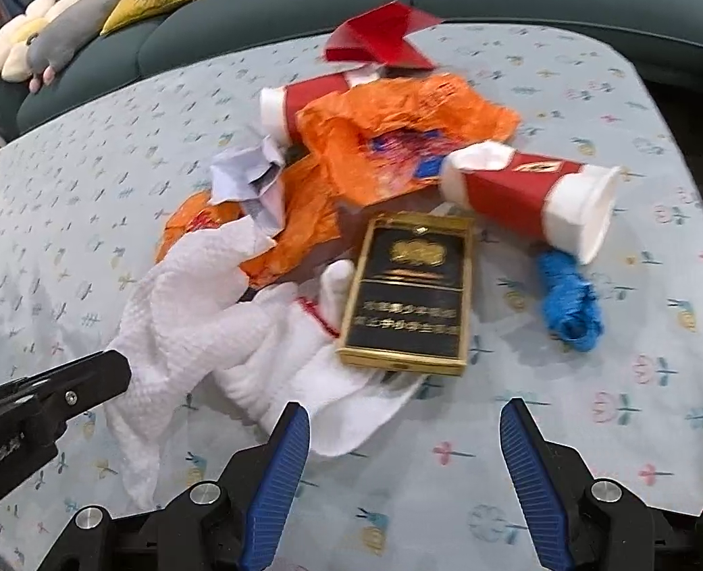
<question>I'd like the distance from the camera to the point at column 292, row 104.</question>
<answer>Roughly 27.3cm from the viewpoint.</answer>
<question>Please determine how far apart the point at column 563, row 63 and the point at column 273, row 385 are.</question>
<answer>Best guess: 35.6cm.</answer>
<question>Less than 7cm between the lens and the point at column 552, row 181? Write 1 for yes and 0 for no.</question>
<answer>0</answer>
<question>Which has the larger distance to the camera, the point at column 563, row 63 or the point at column 275, row 391?</question>
<answer>The point at column 563, row 63 is further away.</answer>
<question>What's the spatial distance between the point at column 552, row 181 and the point at column 292, row 104?</question>
<answer>Best guess: 18.6cm.</answer>
<question>For the log: distance between the point at column 597, row 466 and the point at column 275, row 391?</question>
<answer>Straight line: 14.9cm.</answer>
<question>Quick one: depth of the point at column 273, row 385?</question>
<answer>That's 18.7cm.</answer>
